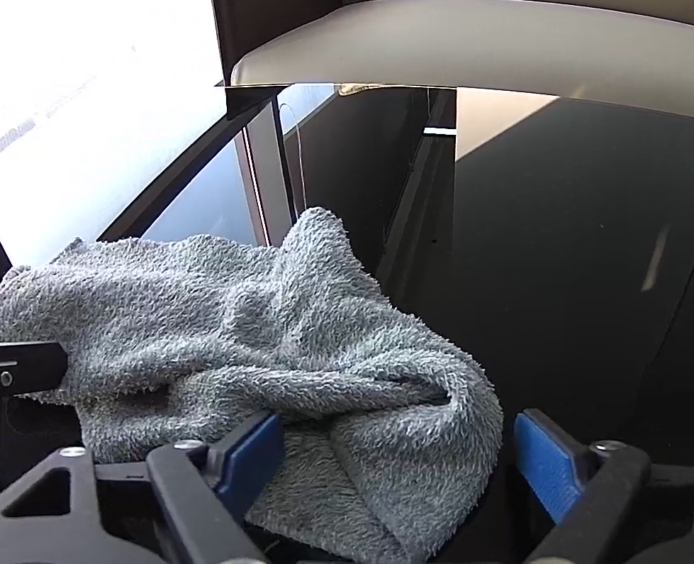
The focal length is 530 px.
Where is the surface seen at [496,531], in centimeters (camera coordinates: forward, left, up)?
(14.0, -4.3, -7.4)

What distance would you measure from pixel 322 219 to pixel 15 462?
0.559 ft

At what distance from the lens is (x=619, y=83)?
61.3 centimetres

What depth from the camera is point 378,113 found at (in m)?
0.38

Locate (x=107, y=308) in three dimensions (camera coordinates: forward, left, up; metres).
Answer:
(0.203, 0.100, -0.010)

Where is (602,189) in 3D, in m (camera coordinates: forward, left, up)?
(0.277, -0.146, 0.055)

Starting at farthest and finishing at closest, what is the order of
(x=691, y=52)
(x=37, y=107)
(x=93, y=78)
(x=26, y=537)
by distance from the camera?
(x=93, y=78) → (x=37, y=107) → (x=691, y=52) → (x=26, y=537)

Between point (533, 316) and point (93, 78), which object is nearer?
point (533, 316)

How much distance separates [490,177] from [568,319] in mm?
121

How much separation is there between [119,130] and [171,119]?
0.05 metres

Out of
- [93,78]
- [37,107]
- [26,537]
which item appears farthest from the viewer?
[93,78]

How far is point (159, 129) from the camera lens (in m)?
0.42

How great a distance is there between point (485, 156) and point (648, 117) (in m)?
0.16

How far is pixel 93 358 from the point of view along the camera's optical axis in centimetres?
18.8

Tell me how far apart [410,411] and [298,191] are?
0.18m

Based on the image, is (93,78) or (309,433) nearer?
(309,433)

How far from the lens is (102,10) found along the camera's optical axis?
1338 millimetres

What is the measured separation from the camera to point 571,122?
349mm

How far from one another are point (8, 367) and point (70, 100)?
139.9cm

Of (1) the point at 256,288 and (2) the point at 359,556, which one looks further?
(1) the point at 256,288

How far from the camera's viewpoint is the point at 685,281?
21.2 centimetres

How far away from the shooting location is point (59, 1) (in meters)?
1.16

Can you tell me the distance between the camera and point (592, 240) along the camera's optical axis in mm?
241
